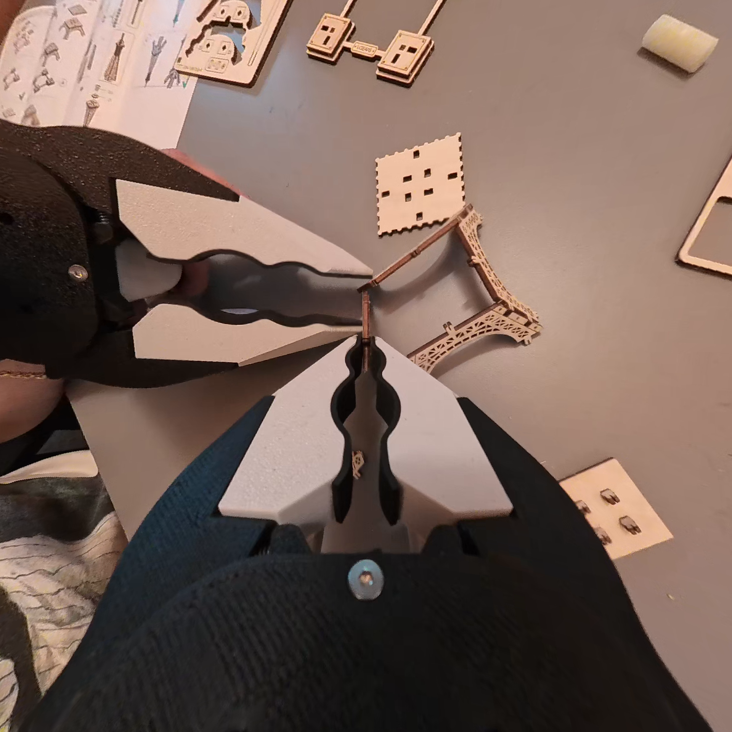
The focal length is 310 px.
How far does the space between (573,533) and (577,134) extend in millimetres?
173

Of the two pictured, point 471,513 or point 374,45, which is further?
point 374,45

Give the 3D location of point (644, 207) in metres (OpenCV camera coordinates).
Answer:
(0.119, -0.067, 0.131)

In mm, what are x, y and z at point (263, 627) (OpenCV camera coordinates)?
(-15, 38, 45)

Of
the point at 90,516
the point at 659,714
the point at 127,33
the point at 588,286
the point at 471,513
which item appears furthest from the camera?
the point at 127,33

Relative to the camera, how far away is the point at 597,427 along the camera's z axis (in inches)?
5.05

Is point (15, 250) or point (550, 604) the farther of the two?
point (15, 250)

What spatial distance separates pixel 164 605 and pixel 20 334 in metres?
0.127

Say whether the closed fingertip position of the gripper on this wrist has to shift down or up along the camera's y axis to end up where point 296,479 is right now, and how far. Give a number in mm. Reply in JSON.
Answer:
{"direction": "down", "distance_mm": 40}

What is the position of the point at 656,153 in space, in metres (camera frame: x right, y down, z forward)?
(0.124, -0.091, 0.132)

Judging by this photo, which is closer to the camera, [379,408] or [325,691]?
[325,691]

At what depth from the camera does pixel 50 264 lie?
109 millimetres

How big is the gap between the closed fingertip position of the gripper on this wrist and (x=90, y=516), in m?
0.261

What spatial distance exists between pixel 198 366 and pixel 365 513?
4.26 inches

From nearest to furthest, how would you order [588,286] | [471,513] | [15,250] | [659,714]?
1. [659,714]
2. [471,513]
3. [15,250]
4. [588,286]

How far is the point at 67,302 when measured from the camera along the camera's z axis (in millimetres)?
115

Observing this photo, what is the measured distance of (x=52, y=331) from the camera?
117mm

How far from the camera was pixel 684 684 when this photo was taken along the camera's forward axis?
0.111 meters

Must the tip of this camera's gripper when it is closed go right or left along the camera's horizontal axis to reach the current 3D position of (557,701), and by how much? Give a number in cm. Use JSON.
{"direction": "right", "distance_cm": 2.4}

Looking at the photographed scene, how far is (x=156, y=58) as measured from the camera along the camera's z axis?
25.7cm

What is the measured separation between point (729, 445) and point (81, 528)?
37.0 centimetres

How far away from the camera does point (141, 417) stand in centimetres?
21.9

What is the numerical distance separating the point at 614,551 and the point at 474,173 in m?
0.181

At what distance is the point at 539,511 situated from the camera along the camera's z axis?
2.52 inches

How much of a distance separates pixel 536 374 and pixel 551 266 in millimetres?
50

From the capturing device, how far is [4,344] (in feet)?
0.375

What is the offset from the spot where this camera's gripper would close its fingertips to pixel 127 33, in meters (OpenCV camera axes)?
(-0.212, -0.282, 0.121)
